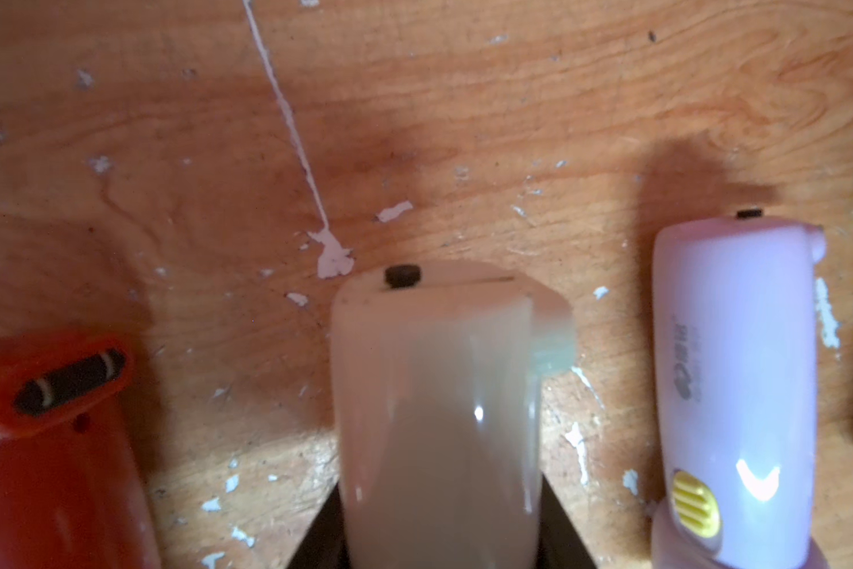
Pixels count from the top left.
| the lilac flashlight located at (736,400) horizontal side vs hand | right |
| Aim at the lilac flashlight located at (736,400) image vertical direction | up |
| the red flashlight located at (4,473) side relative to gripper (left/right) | left |
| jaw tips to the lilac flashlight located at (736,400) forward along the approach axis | 1.3 cm |
